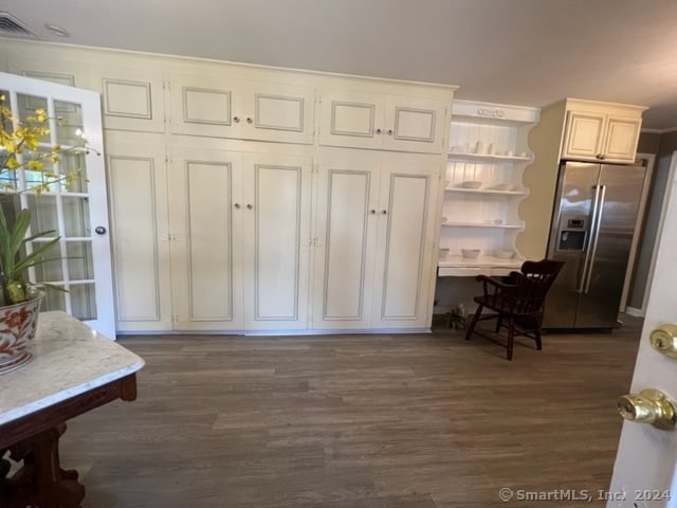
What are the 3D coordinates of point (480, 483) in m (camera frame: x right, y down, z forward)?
(0.67, 1.09, 1.57)

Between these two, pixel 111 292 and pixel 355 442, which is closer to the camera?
pixel 355 442

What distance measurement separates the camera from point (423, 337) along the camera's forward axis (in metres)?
3.24

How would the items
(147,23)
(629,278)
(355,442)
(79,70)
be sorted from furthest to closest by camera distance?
(629,278) > (79,70) > (147,23) > (355,442)

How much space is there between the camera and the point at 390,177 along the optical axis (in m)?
3.01

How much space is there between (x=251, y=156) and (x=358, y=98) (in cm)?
104

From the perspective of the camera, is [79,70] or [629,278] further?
[629,278]

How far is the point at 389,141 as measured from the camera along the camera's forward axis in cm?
296

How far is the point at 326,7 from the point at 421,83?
4.26 ft

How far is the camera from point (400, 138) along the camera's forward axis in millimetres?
2967

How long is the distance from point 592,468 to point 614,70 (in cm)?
271

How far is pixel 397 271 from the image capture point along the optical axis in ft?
10.4

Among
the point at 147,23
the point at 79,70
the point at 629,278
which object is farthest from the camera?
the point at 629,278

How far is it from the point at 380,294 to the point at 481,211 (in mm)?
1648

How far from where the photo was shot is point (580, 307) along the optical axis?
3.44 meters

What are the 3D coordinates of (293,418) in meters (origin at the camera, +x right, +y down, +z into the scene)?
(-0.27, 0.97, 1.96)

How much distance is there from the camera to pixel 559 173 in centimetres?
322

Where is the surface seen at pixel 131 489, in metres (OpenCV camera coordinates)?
(-0.91, 1.04, 1.46)

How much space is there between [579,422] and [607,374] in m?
0.93

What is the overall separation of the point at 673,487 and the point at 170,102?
3.25 meters

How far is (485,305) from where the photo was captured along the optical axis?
2998 mm

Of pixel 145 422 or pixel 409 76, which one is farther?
pixel 409 76

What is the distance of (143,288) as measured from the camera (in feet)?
9.45
